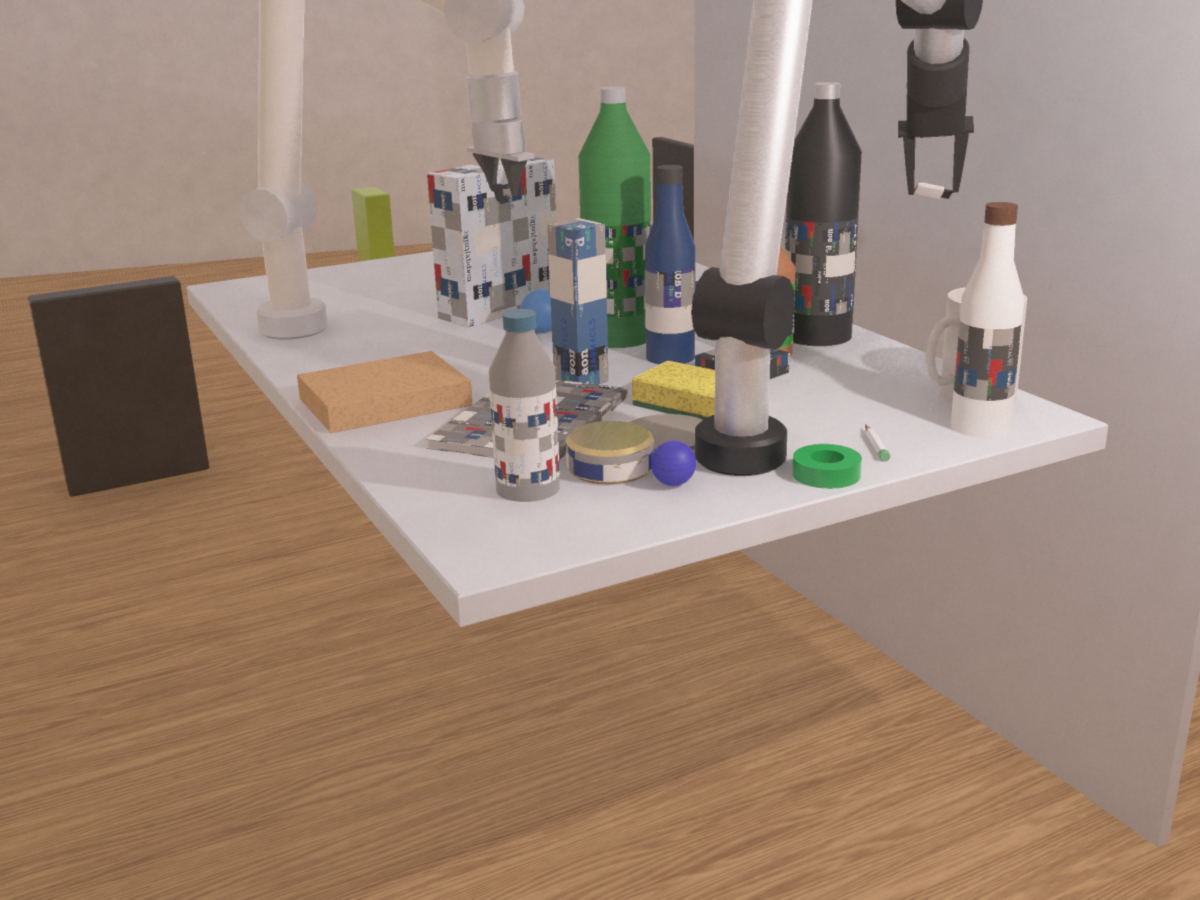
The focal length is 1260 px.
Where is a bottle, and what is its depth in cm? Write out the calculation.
Position in the image: (524, 413)
Endpoints: (519, 309), (527, 501)
Span in pixels = sqrt((527 - 519)**2 + (501 - 309)**2) = 192 px
True span ~ 17.9 cm
Depth = focal length * true span / span in pixels = 1260 * 17.9 / 192 = 117.5 cm
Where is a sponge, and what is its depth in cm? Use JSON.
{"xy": [676, 390], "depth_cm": 135.1}
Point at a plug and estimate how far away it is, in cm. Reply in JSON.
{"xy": [932, 191], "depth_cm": 160.1}
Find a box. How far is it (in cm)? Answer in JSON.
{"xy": [489, 240], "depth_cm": 167.2}
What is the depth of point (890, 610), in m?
2.024
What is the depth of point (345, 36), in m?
4.495
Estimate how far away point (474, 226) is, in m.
1.648
